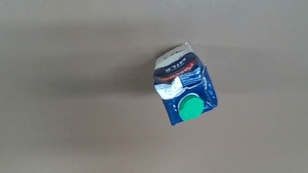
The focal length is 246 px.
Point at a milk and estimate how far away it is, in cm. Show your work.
Location: (183, 91)
Edges: (158, 94), (207, 72)
Size in the image = sqrt((207 - 158)^2 + (94 - 72)^2) = 54 px
Actual size ≈ 7.3 cm
Distance from the camera = focal length * actual size / size in the image = 246 * 7.3 / 54 = 33.3 cm
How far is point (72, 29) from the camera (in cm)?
47.4
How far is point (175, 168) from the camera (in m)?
0.581
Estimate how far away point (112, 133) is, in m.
0.550
